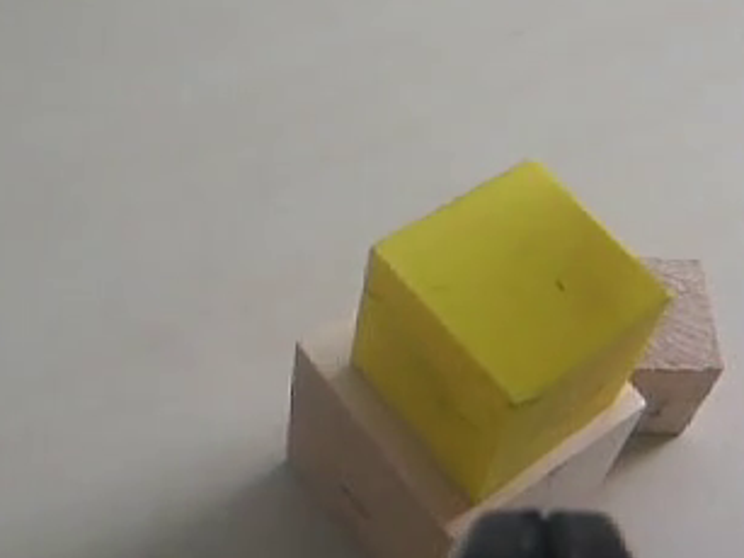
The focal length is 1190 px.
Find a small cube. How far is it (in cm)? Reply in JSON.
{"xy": [679, 367], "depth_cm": 42.5}
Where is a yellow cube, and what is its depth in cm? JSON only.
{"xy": [507, 314], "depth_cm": 31.4}
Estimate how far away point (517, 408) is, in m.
0.301
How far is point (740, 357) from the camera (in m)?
0.495
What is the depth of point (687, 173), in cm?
54.9
